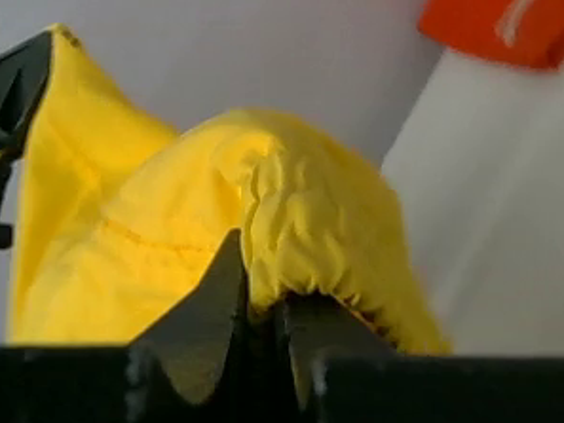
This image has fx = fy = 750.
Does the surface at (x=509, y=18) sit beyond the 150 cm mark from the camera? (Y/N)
N

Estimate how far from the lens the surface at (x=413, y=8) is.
The camera is separated from the surface at (x=413, y=8) by 102.1 cm.

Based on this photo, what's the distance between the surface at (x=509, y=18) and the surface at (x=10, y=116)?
The segment joining the surface at (x=509, y=18) and the surface at (x=10, y=116) has a length of 59.5 cm.

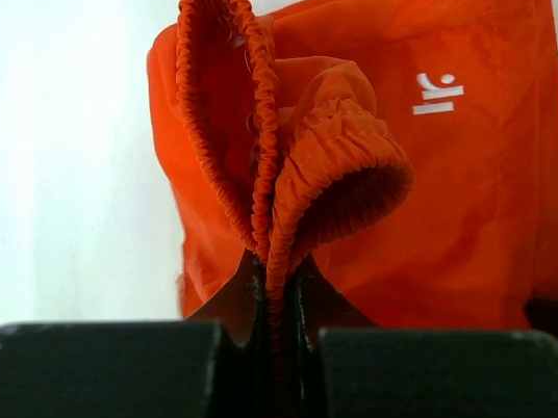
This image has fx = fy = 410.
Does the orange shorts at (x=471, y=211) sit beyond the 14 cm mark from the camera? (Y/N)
Y

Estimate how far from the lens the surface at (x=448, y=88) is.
The camera is separated from the surface at (x=448, y=88) by 26.0 cm.

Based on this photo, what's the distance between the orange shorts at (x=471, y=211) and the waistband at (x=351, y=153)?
The segment joining the orange shorts at (x=471, y=211) and the waistband at (x=351, y=153) has a length of 20.1 cm.

